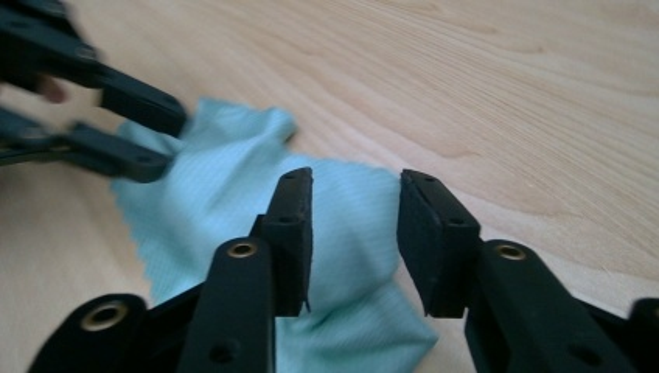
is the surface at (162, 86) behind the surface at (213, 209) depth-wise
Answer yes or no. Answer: yes
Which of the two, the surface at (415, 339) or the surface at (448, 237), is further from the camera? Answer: the surface at (415, 339)
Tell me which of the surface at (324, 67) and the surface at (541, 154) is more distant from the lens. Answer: the surface at (324, 67)
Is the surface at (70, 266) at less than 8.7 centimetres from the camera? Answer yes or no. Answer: no
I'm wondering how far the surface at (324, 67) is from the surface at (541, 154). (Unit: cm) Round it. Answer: 14 centimetres
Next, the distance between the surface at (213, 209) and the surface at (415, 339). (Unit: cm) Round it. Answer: 11 centimetres
